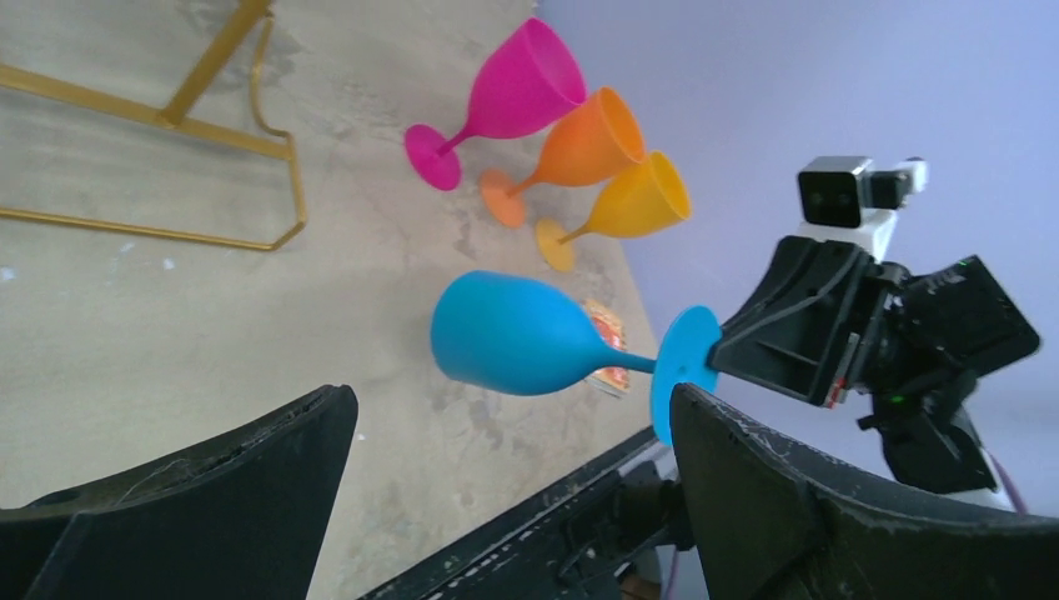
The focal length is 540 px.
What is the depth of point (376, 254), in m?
0.450
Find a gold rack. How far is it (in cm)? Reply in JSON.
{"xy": [166, 118], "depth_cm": 29.9}
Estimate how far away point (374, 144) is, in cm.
49.3
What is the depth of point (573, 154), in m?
0.532
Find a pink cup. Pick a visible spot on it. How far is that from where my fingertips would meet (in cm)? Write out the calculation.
Where the fingertips would meet: pixel (509, 396), depth ≈ 14.8 cm
Pink cup: pixel (527, 88), depth ≈ 44.1 cm
Ahead = object depth − fingertip depth = 44.1 − 14.8 = 29.3 cm
Right of the fingertips ≈ 0.0 cm
Down from the fingertips ≈ -20.4 cm
Straight-line distance = √(ahead² + right² + down²) = √(29.3² + 0.0² + (-20.4)²) = 35.7 cm
